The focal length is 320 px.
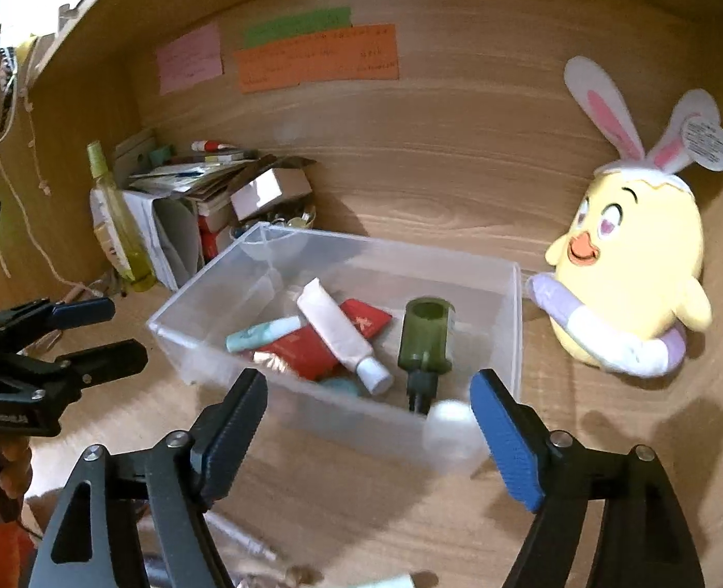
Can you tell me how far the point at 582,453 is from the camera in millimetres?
61

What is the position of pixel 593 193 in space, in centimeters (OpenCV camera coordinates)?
(19.3, -8.4, 20.5)

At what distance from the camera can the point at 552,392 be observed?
22.5 centimetres

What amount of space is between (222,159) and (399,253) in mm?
263

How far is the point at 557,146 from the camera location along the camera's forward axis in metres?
0.253

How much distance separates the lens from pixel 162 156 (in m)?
0.416

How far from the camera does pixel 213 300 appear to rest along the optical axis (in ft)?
0.893

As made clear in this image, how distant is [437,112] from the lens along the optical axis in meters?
0.286

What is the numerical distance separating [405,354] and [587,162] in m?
0.269

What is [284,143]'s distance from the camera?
1.212 feet

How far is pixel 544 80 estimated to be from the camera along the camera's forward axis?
0.719 feet

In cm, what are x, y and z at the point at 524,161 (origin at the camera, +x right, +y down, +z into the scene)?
(16.9, -13.7, 28.0)

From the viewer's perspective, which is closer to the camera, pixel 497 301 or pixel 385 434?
pixel 385 434

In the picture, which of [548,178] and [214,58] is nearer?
[548,178]

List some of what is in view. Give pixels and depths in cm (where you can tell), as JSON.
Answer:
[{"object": "red packet", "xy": [300, 353], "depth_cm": 24.9}, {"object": "pale teal tube", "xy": [261, 335], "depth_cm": 27.6}, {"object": "white tube", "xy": [339, 335], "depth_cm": 27.1}, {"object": "dark green bottle", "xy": [427, 335], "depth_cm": 23.1}, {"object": "clear plastic bin", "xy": [514, 322]}]

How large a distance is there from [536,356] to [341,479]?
198 mm

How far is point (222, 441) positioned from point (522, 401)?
230mm

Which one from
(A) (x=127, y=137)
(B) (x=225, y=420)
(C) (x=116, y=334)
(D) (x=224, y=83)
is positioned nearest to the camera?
(B) (x=225, y=420)
